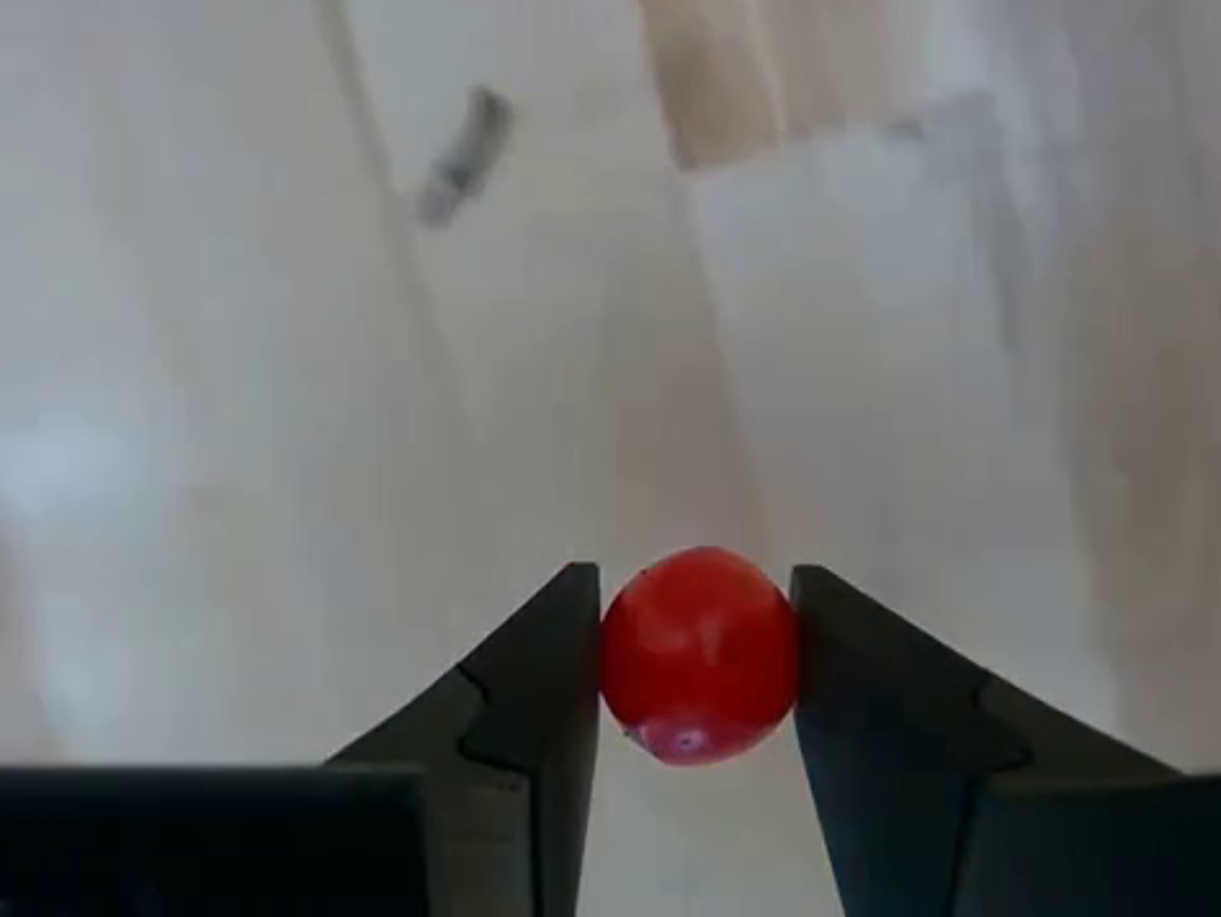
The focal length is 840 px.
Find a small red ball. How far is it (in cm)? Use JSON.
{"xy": [699, 634], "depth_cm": 8.9}
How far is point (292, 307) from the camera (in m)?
0.138
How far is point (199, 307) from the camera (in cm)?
14.1
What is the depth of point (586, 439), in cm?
13.2
